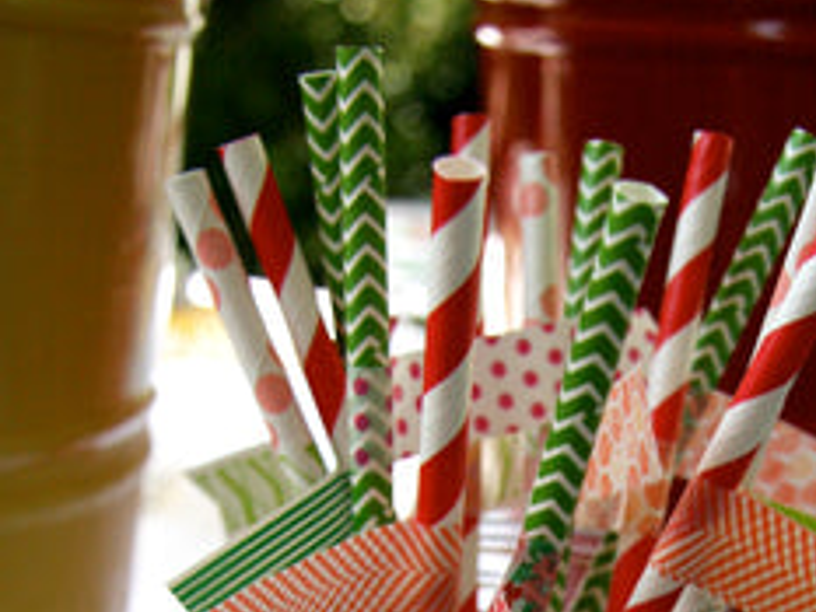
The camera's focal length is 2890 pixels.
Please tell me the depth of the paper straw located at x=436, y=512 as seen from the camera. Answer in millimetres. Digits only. 444
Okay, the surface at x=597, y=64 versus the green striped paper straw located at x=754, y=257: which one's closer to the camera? green striped paper straw located at x=754, y=257
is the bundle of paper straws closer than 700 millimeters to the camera Yes
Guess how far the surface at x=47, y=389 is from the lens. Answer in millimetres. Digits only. 535
